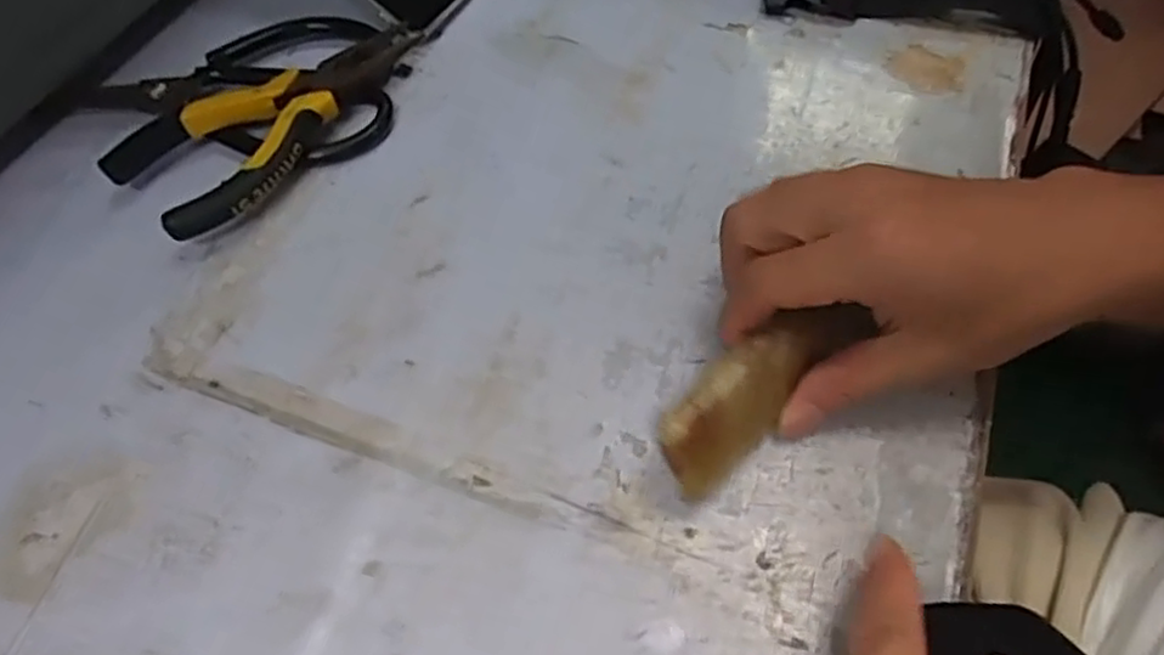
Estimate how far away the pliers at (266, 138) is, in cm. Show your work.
Opposite edges: (97, 164), (419, 42)
Actual size parallel to the image plane ≈ 16.9 cm
Apparent size = √((419 - 97)² + (164 - 42)²) = 344 px
Focal length ≈ 800 px
Depth = focal length × actual size / apparent size = 800 × 16.9 / 344 = 39.3 cm
